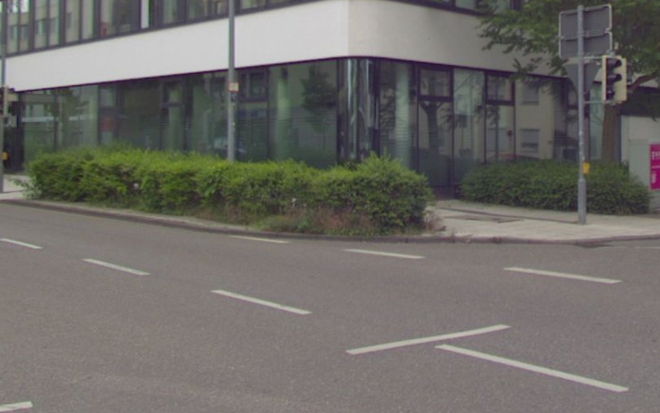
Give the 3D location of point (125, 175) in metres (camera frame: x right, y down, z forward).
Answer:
(-4.53, -0.72, 19.06)

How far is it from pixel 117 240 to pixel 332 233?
345 centimetres

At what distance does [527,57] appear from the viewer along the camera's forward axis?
74.1 ft

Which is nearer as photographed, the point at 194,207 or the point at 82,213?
the point at 194,207

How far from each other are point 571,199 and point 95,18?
58.2 feet

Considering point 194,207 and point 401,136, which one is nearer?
point 194,207

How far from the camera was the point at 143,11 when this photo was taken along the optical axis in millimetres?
26182

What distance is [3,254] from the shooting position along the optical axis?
11.2 metres

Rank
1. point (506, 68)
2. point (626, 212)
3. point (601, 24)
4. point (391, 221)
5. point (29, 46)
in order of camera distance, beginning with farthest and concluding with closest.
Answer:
1. point (29, 46)
2. point (506, 68)
3. point (626, 212)
4. point (601, 24)
5. point (391, 221)

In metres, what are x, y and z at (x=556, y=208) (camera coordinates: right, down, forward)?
(5.23, 0.06, 18.42)

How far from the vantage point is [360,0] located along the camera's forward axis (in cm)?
1861

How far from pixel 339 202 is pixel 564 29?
5.98m

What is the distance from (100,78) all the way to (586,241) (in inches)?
749

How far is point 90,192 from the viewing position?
66.2 ft

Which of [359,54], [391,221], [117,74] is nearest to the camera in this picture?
[391,221]

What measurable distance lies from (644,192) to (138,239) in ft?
35.6

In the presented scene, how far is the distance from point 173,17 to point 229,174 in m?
10.9

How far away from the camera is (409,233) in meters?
14.1

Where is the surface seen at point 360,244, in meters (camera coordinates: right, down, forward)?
(0.51, 0.58, 12.96)

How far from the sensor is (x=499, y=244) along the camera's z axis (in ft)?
41.9

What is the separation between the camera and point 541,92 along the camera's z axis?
27.8 meters

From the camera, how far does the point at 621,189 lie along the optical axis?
17386 millimetres

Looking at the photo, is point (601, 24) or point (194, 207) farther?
point (194, 207)
